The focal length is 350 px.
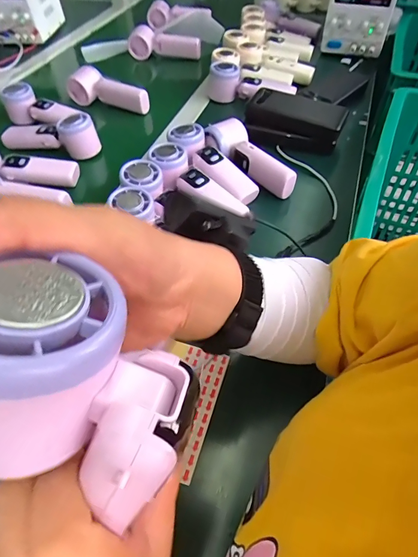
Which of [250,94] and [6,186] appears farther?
[250,94]

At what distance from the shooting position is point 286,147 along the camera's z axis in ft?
1.899

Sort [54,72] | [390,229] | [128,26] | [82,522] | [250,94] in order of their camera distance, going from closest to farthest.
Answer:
[82,522]
[250,94]
[390,229]
[54,72]
[128,26]

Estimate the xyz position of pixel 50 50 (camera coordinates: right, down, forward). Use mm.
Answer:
(-393, -565, 869)

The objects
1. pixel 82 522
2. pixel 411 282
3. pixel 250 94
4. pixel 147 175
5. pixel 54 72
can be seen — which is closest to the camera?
pixel 82 522

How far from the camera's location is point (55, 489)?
113 millimetres

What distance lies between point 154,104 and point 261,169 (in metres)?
0.573

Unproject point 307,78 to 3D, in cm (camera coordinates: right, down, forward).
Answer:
(19.3, -39.1, 68.8)

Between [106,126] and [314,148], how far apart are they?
0.426 m

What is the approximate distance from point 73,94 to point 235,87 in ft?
1.051

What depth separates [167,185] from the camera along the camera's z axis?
1.574 ft

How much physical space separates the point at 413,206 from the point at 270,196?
0.404 m

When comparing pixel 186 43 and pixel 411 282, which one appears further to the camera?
pixel 186 43

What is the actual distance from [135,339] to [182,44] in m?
0.870

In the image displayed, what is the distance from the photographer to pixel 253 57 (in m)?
0.712

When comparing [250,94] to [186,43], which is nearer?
[250,94]

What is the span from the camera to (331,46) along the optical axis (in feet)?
2.583

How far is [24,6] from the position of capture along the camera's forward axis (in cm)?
83.9

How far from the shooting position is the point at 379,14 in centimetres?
69.4

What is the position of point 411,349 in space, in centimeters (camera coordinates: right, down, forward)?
(12.0, 4.2, 20.7)

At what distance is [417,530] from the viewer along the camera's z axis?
156 mm

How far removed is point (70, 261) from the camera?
12.1 centimetres

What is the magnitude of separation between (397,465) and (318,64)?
2.830ft
